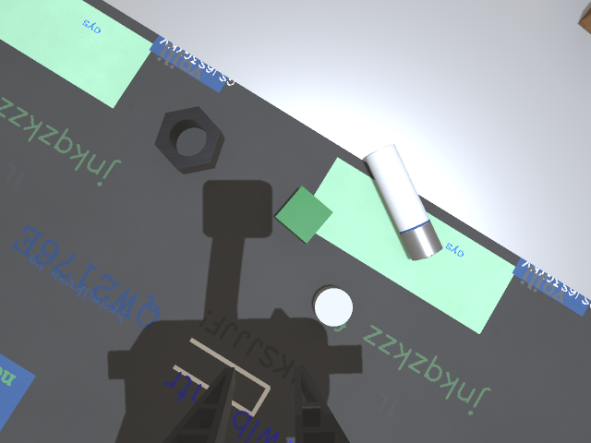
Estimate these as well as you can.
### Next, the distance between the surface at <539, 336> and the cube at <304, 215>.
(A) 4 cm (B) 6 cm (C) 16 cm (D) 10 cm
C

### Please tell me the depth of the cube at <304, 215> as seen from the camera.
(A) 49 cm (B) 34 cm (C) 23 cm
C

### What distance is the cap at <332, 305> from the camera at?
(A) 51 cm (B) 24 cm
B

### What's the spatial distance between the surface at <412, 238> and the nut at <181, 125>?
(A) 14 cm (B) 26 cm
A

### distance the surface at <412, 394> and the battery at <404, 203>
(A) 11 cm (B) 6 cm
A

